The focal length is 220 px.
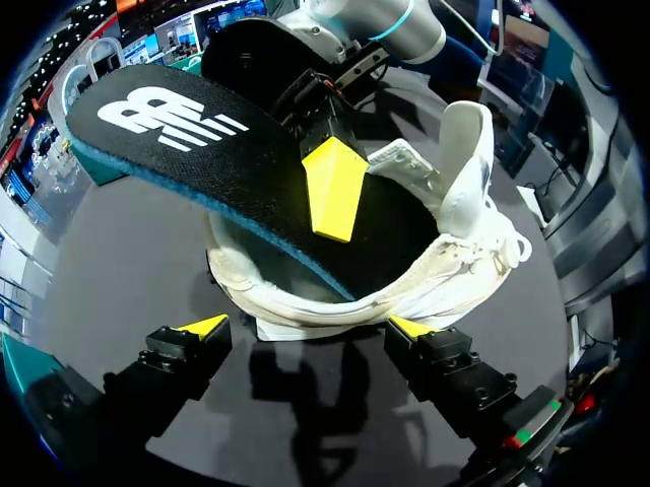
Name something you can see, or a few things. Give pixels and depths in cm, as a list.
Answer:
- insole (184, 142): 5.4 cm

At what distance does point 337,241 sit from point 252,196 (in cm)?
4.2

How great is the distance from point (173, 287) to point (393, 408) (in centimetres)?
24.7

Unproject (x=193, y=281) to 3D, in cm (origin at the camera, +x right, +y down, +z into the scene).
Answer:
(-12.8, 4.1, 19.5)

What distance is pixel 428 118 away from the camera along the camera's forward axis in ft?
1.23

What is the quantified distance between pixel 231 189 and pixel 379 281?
0.274 feet

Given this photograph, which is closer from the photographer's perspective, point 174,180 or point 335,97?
point 174,180

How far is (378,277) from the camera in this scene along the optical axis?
0.11 m

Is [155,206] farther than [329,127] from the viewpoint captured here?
Yes

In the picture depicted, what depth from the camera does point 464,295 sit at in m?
0.14

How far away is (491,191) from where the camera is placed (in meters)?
0.26

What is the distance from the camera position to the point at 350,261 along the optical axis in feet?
0.32

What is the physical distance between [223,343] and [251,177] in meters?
0.08

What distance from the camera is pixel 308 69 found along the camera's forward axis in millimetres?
103

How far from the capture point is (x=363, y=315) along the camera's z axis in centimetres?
10.5

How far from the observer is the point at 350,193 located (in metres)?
0.09

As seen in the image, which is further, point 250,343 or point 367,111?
point 367,111

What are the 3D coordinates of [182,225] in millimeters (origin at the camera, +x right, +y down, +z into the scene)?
(-168, -20, 230)
